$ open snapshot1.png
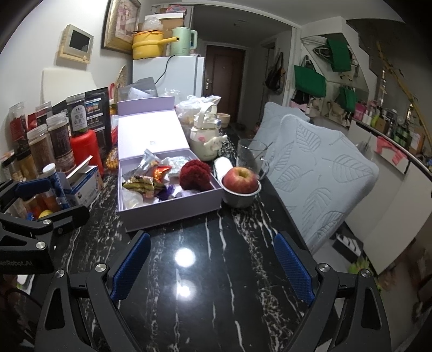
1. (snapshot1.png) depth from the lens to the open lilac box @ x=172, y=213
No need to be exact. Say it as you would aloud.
thirty-two centimetres
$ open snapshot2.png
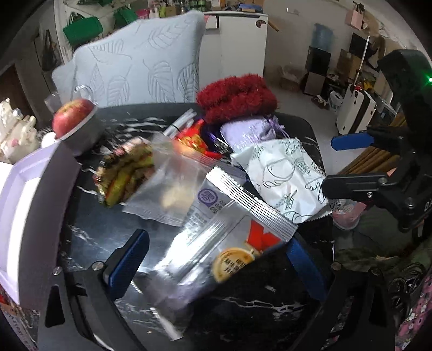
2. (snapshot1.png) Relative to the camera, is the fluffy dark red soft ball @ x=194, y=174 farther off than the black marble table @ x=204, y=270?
yes
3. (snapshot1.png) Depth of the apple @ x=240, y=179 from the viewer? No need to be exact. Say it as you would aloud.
thirty-five centimetres
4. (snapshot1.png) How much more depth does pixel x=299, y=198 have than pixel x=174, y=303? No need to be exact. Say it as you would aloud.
twenty-eight centimetres
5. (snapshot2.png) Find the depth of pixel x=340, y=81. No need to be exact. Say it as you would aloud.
one hundred thirty-nine centimetres
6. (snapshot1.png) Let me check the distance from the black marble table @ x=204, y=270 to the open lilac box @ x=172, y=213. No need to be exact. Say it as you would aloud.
thirteen centimetres
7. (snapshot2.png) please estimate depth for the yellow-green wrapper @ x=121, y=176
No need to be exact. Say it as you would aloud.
thirteen centimetres
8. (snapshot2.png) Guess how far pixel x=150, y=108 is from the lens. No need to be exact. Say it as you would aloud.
twenty-seven centimetres
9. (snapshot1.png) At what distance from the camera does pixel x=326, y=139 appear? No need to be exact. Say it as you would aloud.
forty-five centimetres
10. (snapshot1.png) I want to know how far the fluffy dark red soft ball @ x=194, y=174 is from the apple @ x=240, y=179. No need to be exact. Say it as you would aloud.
nine centimetres
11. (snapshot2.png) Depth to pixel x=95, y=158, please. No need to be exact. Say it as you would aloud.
twenty centimetres
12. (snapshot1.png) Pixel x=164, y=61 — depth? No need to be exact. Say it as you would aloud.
eighty-five centimetres
